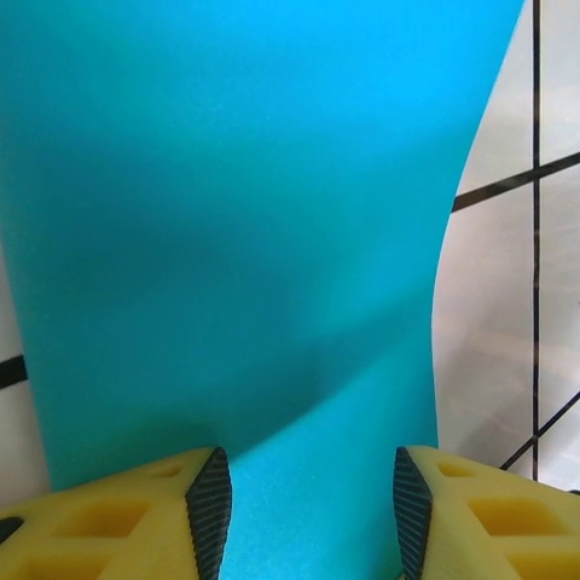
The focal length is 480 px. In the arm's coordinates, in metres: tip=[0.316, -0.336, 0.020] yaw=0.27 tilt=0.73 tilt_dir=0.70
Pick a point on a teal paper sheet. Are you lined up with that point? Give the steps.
Teal paper sheet: pixel (225, 175)
Going straight down, the gripper lands at: (277, 445)
Error right in the image ~ -0.012 m
Error up in the image ~ 0.055 m
Image right, in the arm's axes = (cos(yaw), sin(yaw)) = (cos(0.27), sin(0.27)) = (0.964, 0.267)
Image up, in the arm's axes = (-sin(yaw), cos(yaw)) = (-0.267, 0.964)
Move = error right * image right + error up * image up = -0.012 * (0.964, 0.267) + 0.055 * (-0.267, 0.964) = (-0.026, 0.050) m
Goal = tip + move = (0.316, -0.336) + (-0.026, 0.050) = (0.290, -0.286) m
Length of the move = sqrt((-0.026)**2 + 0.050**2) = 0.056 m
Lined up (within 0.02 m)? 0.056 >= 0.02, so no
